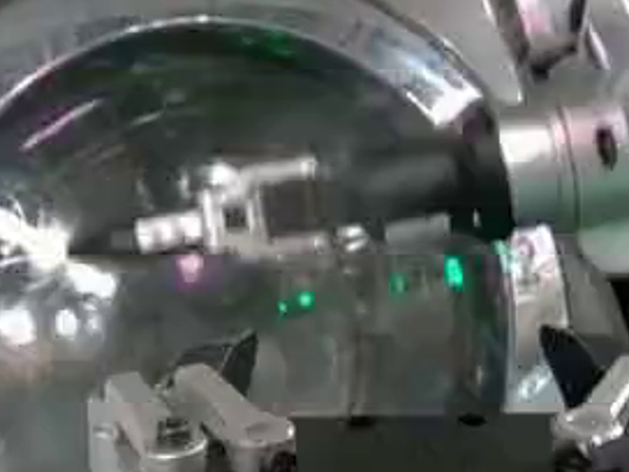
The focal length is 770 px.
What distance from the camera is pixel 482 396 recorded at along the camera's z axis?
597 mm

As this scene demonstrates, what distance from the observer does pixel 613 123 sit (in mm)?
323

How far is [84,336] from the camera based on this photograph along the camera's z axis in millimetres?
557

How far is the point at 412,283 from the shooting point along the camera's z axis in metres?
0.606

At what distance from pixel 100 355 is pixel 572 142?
0.372 metres

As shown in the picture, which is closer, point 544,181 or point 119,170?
point 544,181

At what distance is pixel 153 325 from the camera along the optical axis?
1.870ft

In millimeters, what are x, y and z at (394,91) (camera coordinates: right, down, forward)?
(65, -117, 609)

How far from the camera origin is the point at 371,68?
23.76 inches

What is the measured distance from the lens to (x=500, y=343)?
23.29 inches

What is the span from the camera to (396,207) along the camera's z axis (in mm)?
347

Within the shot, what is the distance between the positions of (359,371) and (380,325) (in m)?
0.039

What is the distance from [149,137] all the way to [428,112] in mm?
221

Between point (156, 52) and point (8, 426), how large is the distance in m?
0.278

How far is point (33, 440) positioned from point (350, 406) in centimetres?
22.6

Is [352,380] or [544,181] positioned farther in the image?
[352,380]

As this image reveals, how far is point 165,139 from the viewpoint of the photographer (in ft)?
1.930

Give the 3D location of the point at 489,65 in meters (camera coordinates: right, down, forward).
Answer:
(0.162, -0.157, 0.687)

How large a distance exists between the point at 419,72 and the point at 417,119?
0.135 feet

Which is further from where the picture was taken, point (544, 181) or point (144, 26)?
point (144, 26)

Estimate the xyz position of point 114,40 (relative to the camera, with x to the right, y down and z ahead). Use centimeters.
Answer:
(-14.3, -14.1, 54.7)
